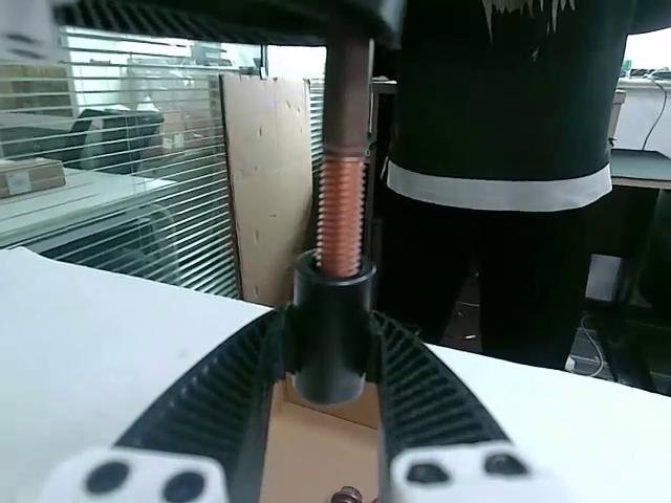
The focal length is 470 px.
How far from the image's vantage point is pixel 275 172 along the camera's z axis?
71.37 inches

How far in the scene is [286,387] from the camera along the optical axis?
0.424 metres

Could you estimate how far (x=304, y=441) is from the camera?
0.379 metres

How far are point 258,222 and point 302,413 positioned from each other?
1.388m

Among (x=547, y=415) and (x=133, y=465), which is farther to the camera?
(x=547, y=415)

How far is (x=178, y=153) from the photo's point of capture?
4.478 feet

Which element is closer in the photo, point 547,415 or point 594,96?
point 547,415

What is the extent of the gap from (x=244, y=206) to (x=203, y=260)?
249mm

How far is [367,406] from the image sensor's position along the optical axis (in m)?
0.397

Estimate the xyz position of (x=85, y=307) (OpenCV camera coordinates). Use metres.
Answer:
(-0.303, 0.065, 0.556)

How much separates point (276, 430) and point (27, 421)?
0.195m

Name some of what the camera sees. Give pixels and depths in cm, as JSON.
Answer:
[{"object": "black sleeve", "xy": [332, 335], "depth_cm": 12.5}, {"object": "cardboard box", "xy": [316, 452], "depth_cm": 36.8}]

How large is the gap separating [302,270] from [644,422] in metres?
0.438

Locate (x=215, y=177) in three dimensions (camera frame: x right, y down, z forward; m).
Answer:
(-0.414, -0.238, 1.517)

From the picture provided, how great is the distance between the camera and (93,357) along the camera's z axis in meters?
0.462

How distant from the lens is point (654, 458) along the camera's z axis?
382mm

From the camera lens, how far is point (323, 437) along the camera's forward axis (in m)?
0.385

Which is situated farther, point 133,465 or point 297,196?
point 297,196
